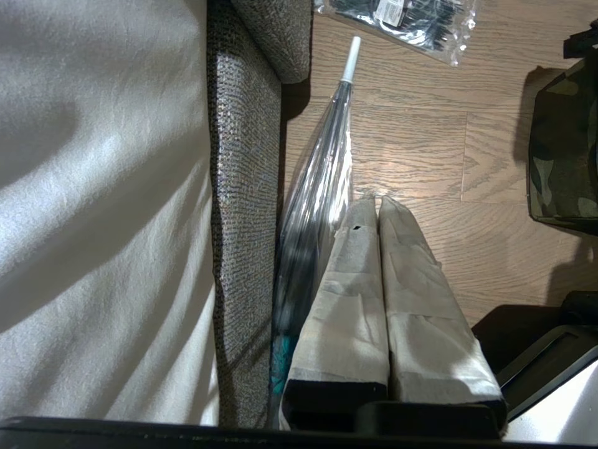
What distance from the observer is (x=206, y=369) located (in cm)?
27.3

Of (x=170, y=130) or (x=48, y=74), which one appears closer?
(x=48, y=74)

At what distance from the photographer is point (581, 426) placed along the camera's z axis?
334 mm

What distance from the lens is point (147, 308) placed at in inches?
7.74

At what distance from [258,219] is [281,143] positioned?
0.253 meters

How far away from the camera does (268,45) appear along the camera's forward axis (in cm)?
35.0

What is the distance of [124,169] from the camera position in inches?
6.86

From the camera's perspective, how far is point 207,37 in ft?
0.963

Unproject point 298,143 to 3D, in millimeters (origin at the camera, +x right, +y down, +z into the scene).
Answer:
(0, -122, 617)

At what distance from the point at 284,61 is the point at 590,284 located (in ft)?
1.801

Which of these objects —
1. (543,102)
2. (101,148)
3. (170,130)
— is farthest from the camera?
(543,102)

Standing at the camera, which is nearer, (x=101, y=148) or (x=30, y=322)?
(x=30, y=322)

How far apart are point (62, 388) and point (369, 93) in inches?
21.74

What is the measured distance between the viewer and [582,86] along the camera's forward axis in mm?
447

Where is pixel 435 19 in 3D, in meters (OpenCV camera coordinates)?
(0.200, -0.300, 0.581)

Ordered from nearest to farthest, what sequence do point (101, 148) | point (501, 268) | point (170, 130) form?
1. point (101, 148)
2. point (170, 130)
3. point (501, 268)

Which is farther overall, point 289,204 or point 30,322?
point 289,204

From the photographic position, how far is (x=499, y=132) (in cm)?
58.0

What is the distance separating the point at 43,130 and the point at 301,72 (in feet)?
1.172

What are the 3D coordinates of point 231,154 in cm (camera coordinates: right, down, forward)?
(-5.1, -5.2, 31.3)

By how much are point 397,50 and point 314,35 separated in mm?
126

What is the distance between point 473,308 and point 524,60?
378mm

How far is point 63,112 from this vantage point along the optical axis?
145 mm
